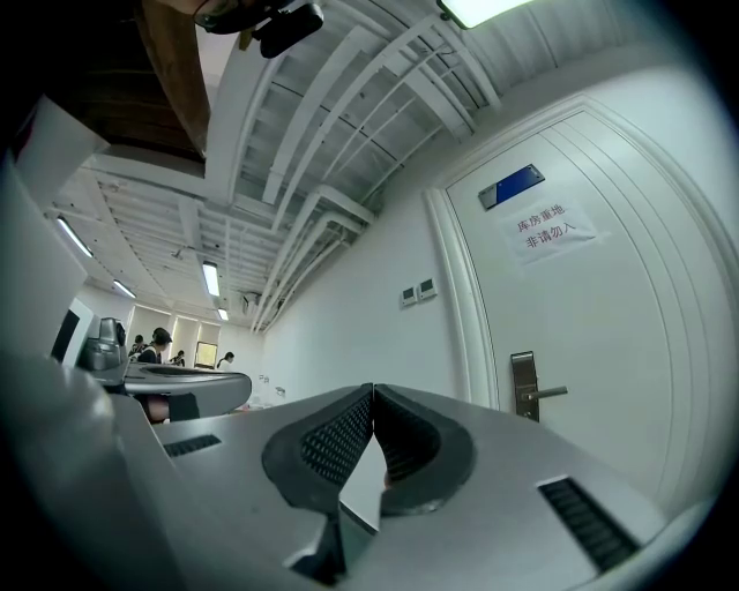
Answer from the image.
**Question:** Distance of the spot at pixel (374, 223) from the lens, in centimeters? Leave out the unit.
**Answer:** 140.9

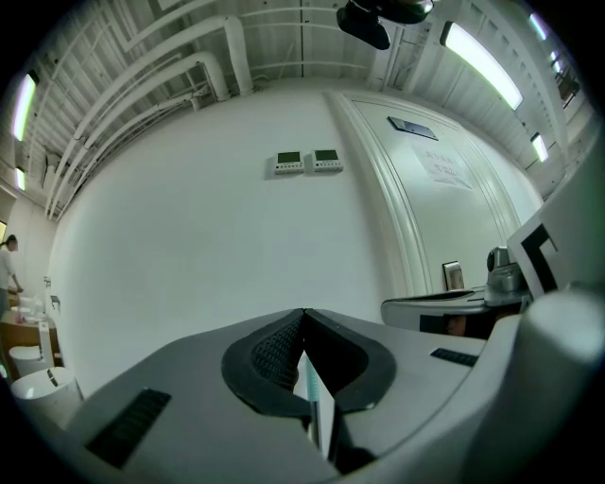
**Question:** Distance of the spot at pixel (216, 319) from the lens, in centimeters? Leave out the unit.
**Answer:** 26.6

